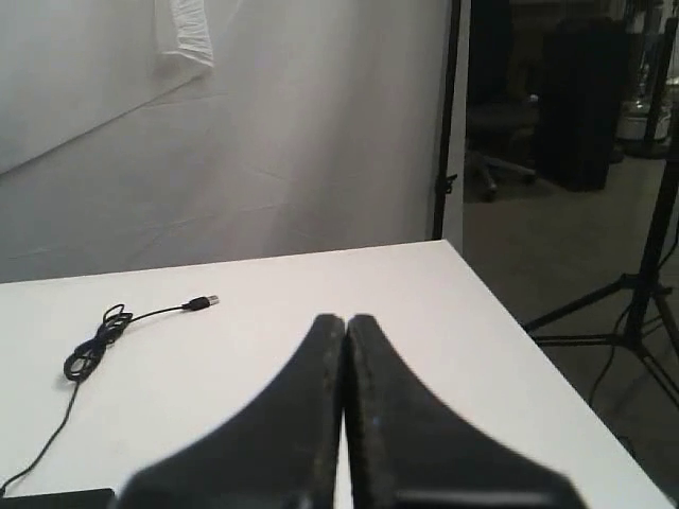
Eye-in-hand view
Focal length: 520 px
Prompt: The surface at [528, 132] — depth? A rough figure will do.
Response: 145 in

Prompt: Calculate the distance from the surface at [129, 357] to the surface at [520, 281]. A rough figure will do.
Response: 78 in

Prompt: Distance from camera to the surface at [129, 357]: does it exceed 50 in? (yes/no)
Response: no

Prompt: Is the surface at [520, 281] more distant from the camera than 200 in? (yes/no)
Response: no

